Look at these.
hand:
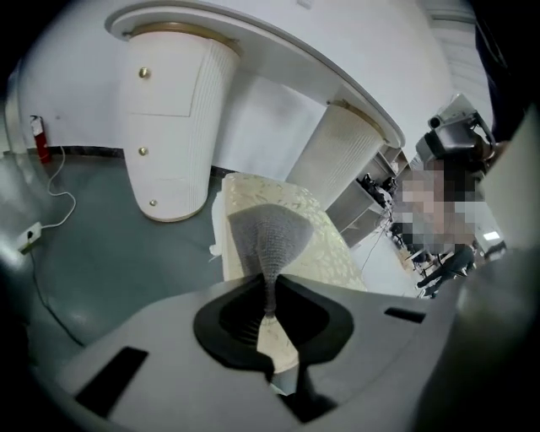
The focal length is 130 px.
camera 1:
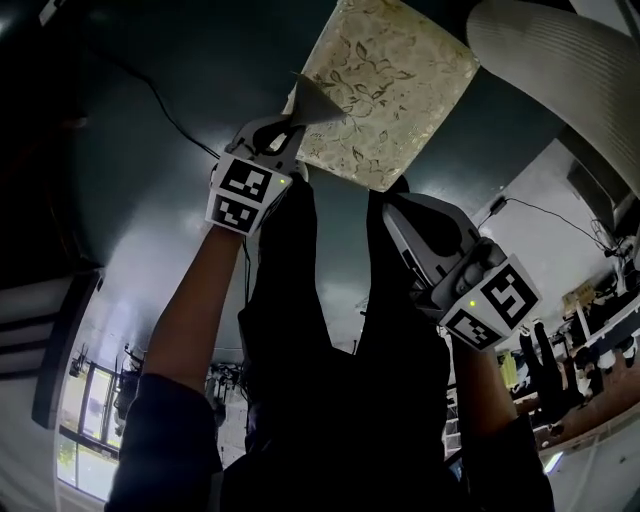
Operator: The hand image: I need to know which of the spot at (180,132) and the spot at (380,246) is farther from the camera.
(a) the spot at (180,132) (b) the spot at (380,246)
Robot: (b) the spot at (380,246)
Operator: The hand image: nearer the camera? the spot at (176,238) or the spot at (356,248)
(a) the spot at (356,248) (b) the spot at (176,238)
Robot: (b) the spot at (176,238)
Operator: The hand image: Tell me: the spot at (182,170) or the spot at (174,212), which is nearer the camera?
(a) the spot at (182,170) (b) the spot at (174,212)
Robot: (a) the spot at (182,170)
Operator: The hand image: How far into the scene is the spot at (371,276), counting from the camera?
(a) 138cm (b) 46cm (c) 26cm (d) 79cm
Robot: (a) 138cm
